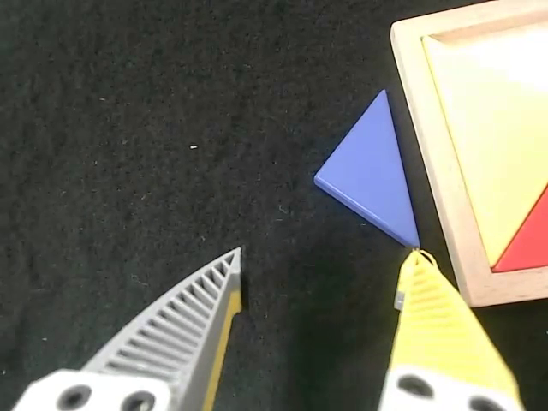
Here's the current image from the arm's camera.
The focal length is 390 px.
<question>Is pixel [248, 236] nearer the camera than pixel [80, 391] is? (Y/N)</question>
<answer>N.</answer>
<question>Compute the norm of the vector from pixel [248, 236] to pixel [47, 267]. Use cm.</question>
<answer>8.7</answer>
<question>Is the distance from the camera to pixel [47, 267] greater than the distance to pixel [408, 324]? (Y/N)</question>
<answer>Y.</answer>
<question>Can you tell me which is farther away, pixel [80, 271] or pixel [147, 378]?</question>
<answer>pixel [80, 271]</answer>
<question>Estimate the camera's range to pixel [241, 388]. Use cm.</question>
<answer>14.1</answer>
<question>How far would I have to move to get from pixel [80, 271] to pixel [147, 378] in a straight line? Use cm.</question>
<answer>10.1</answer>
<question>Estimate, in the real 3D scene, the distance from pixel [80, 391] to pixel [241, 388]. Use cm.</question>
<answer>7.8</answer>
